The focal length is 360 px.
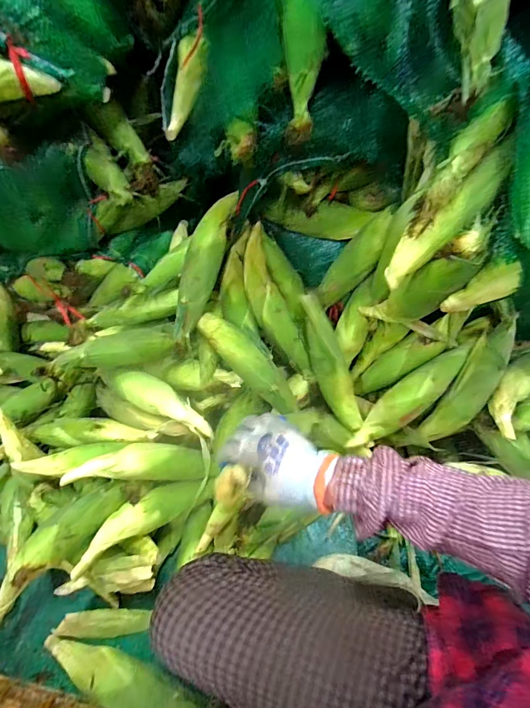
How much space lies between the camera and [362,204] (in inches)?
30.10

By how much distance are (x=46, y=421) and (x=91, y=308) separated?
1.042ft

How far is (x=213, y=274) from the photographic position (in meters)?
0.742

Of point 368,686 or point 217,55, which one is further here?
point 217,55

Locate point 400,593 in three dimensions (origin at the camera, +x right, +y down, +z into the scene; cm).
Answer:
(19.3, 34.1, 50.8)

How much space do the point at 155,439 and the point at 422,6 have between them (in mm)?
834

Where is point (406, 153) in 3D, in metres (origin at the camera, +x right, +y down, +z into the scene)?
(0.240, -0.338, 0.602)

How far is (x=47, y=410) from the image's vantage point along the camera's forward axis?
0.926 metres

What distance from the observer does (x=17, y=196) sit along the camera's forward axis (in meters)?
0.697

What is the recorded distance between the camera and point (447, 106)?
1.450ft

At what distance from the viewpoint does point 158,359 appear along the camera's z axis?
770 millimetres

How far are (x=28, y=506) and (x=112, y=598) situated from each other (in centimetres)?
25.6

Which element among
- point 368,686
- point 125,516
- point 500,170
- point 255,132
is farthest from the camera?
point 125,516

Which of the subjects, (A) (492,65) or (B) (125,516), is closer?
(A) (492,65)

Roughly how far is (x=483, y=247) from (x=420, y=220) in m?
0.095

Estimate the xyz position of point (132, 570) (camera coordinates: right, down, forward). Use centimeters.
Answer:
(-23.6, 38.4, 63.0)

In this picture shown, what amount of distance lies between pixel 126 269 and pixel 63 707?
846mm

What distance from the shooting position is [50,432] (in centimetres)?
84.5

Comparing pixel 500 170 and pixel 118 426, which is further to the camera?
pixel 118 426

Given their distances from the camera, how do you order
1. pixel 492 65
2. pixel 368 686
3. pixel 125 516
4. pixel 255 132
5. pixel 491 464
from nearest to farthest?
pixel 368 686, pixel 492 65, pixel 255 132, pixel 125 516, pixel 491 464

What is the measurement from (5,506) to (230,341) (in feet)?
2.018

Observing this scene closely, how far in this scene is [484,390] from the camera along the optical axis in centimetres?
72.1

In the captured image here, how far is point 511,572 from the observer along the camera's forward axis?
310mm
